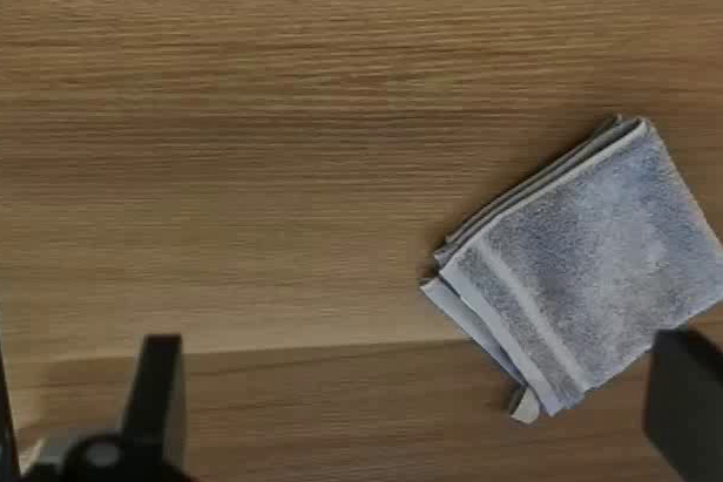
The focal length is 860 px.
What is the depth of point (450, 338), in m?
0.665
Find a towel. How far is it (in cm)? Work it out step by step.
Location: (596, 269)
Edge pixels: (476, 344), (690, 192)
Span in the image = sqrt((690 - 476)^2 + (344 - 192)^2) = 262 px
Physical span ≈ 18.6 cm
Depth = focal length * physical span / span in the image = 860 * 18.6 / 262 = 61.1 cm
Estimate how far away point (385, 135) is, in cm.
58.0
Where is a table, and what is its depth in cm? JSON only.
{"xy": [251, 138], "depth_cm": 56.9}
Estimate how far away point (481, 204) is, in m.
0.615
